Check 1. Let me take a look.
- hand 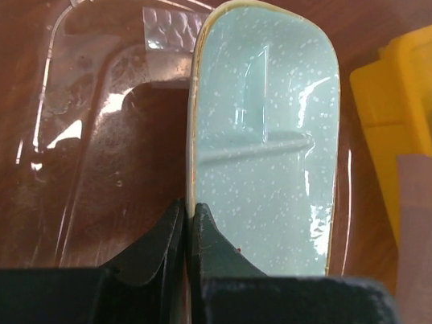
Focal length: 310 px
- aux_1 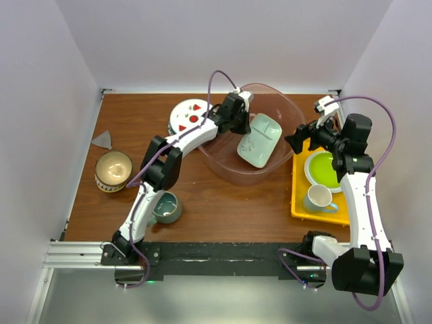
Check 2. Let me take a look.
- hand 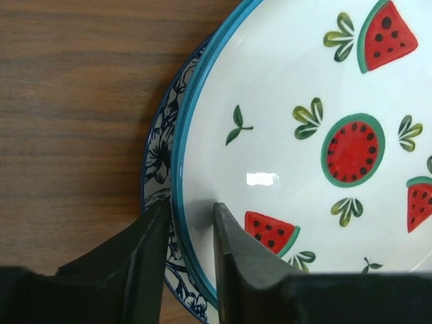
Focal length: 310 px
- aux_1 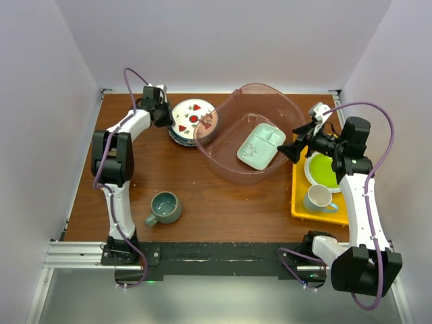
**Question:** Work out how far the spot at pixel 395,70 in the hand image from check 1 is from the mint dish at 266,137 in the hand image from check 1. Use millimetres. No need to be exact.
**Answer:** 120

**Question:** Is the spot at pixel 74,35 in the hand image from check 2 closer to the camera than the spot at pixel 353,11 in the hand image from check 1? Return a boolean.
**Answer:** true

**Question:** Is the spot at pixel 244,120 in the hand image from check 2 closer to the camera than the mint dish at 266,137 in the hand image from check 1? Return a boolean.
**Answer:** true

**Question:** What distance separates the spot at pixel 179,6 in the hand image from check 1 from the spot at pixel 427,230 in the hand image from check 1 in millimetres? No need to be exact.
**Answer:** 241

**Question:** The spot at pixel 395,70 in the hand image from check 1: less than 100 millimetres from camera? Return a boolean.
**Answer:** false

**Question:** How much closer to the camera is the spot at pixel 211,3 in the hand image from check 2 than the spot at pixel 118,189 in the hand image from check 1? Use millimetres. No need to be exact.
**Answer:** 28

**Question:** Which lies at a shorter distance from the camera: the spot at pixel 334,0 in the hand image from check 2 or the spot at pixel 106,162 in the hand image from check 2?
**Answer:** spot at pixel 334,0 in the hand image from check 2

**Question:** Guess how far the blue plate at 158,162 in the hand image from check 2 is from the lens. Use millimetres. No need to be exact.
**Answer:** 158

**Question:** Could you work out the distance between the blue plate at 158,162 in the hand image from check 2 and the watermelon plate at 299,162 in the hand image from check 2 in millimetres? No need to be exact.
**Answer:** 72

